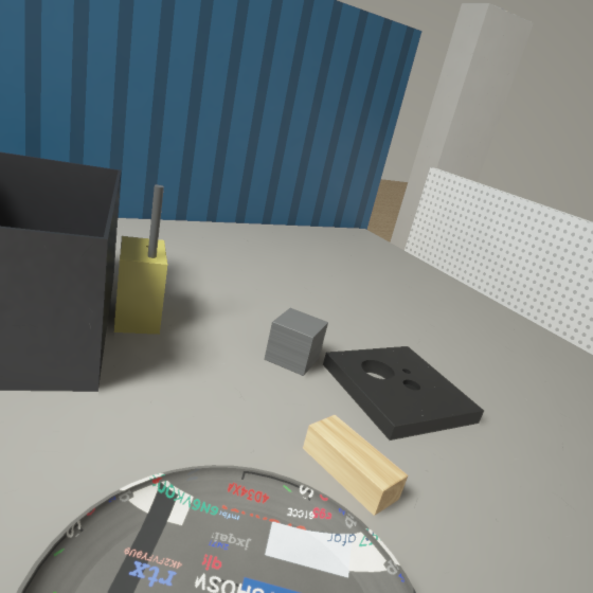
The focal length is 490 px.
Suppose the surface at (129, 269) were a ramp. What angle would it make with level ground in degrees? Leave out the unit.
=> 90
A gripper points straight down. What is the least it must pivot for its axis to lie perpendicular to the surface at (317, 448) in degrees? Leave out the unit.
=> 90
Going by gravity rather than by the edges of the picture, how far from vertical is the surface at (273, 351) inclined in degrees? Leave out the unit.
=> 0
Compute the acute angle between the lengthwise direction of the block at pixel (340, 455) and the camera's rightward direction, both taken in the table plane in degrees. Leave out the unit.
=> 49
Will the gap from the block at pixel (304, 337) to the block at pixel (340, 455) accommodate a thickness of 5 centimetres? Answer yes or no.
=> Yes.
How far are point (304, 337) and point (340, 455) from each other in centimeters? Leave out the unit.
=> 13
